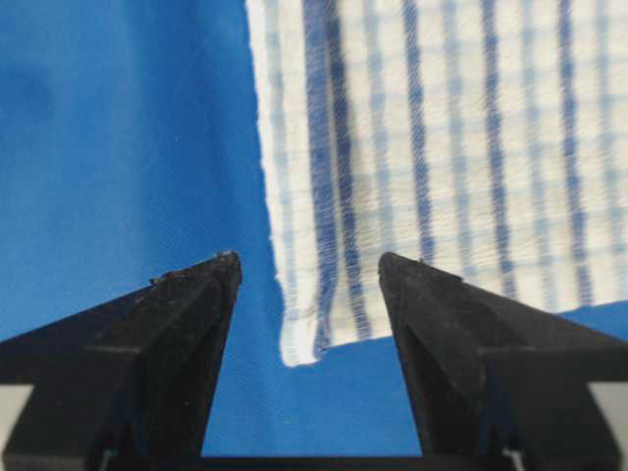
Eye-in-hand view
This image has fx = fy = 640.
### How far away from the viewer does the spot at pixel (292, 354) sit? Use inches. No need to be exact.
Estimated at 9 inches.

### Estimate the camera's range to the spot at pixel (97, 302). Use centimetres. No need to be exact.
Approximately 23 centimetres.

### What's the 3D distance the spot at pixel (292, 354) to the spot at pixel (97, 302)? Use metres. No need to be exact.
It's about 0.07 metres.

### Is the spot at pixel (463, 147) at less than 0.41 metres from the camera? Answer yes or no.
Yes.

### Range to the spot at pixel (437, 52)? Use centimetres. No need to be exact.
Depth: 22 centimetres.

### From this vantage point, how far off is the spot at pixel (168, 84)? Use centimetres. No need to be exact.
Looks like 22 centimetres.

